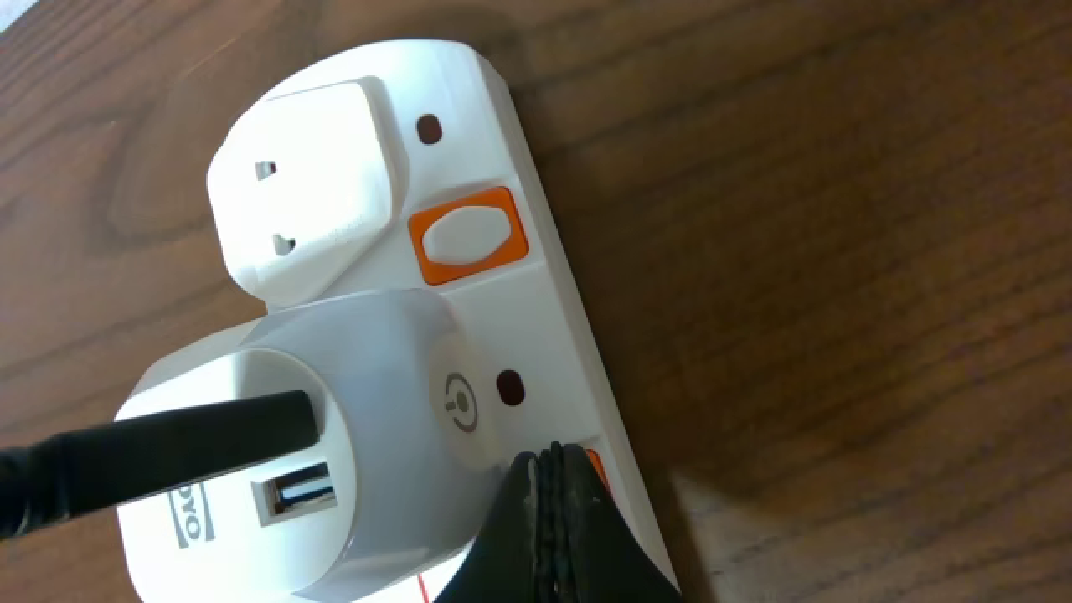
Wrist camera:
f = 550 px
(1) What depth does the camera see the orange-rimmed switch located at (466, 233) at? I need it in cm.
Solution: 11.0 centimetres
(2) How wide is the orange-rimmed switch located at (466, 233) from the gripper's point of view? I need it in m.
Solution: 0.015 metres
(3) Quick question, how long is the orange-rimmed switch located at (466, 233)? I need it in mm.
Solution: 22 millimetres
